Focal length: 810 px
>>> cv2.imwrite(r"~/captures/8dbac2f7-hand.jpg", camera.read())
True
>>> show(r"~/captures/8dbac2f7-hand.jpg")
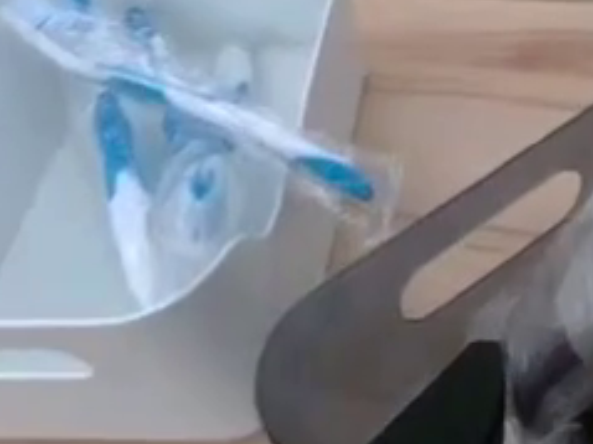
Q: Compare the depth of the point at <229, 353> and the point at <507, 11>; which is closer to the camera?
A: point at <229, 353>
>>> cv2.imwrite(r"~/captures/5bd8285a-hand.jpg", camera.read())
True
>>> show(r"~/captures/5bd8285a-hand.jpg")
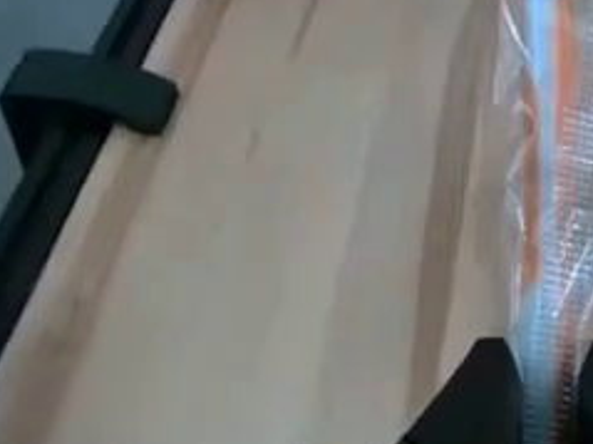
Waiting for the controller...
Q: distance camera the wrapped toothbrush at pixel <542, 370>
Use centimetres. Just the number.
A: 9.2
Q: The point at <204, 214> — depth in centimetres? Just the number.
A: 31.7
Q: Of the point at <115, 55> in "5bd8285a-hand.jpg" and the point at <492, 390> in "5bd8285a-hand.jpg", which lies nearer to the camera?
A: point at <492, 390> in "5bd8285a-hand.jpg"
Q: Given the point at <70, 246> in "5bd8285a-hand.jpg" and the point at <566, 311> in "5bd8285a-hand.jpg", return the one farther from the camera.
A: point at <70, 246> in "5bd8285a-hand.jpg"
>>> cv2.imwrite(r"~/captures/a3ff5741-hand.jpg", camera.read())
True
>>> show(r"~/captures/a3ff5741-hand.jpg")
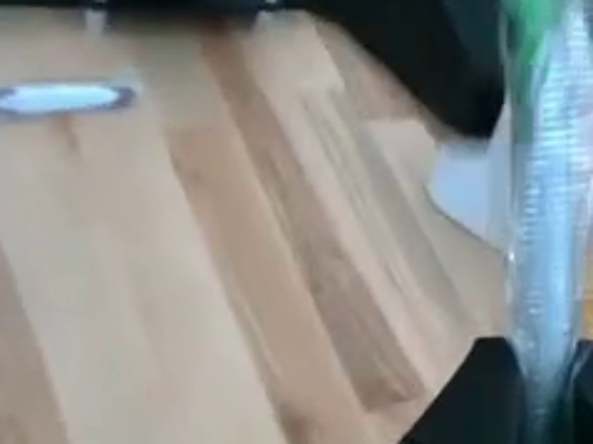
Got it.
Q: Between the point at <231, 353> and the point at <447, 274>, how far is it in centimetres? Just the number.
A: 14.1
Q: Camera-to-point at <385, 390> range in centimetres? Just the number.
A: 41.2
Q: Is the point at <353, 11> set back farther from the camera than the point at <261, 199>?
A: no
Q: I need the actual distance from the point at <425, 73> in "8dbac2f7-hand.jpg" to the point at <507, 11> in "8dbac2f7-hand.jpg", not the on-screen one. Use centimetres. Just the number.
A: 5.0
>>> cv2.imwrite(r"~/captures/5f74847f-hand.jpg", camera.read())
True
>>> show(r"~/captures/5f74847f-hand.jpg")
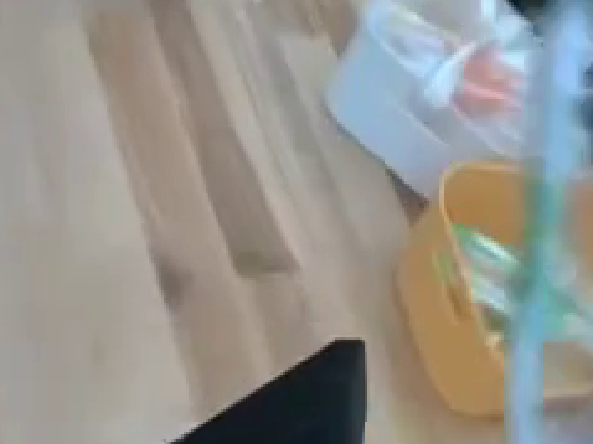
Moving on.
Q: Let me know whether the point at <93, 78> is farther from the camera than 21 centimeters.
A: yes
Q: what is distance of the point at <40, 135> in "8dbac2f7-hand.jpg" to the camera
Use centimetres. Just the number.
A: 34.3
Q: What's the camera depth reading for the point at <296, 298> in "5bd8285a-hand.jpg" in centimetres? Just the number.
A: 29.9
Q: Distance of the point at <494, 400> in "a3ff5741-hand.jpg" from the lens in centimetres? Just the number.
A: 8.2
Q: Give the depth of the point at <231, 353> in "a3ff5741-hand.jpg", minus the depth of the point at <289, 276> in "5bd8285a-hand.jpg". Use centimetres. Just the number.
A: 9.9
